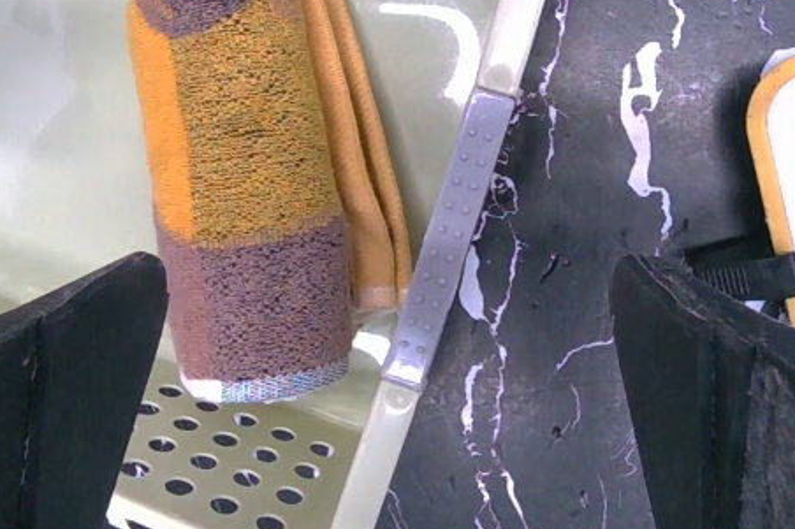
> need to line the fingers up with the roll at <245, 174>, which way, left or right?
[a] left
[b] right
a
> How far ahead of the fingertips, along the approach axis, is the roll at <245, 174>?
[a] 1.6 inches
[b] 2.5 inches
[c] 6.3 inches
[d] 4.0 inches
b
